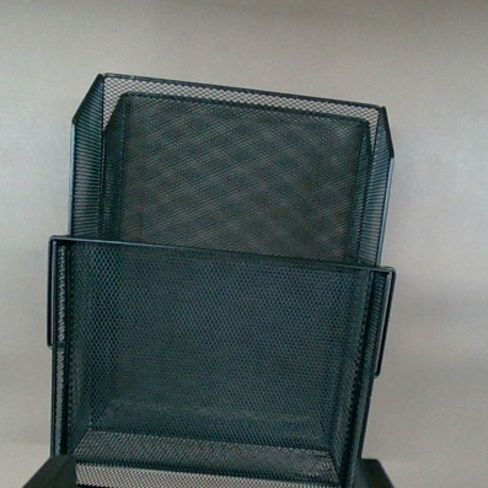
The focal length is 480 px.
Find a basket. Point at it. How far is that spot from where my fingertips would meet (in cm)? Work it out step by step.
Where the fingertips would meet: at (220, 470), depth ~ 16.4 cm
Basket: at (216, 369), depth ~ 50.9 cm
Ahead = object depth - fingertip depth = 50.9 - 16.4 = 34.5 cm
Right of the fingertips ~ -2.6 cm
Down from the fingertips ~ 1.8 cm
Straight-line distance = sqrt(ahead**2 + right**2 + down**2) = sqrt(34.5**2 + (-2.6)**2 + 1.8**2) = 34.6 cm
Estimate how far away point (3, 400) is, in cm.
52.3
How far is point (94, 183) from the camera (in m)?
0.41
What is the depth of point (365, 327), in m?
0.39
